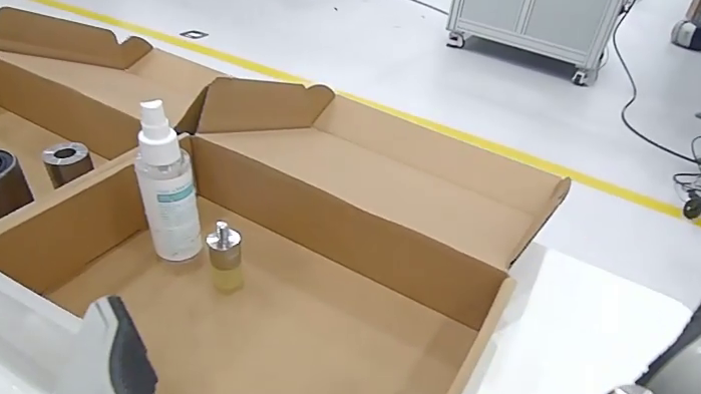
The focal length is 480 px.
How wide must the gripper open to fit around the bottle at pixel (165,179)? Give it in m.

Approximately 0.039 metres.

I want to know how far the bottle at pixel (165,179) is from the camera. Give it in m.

Approximately 0.363 metres.

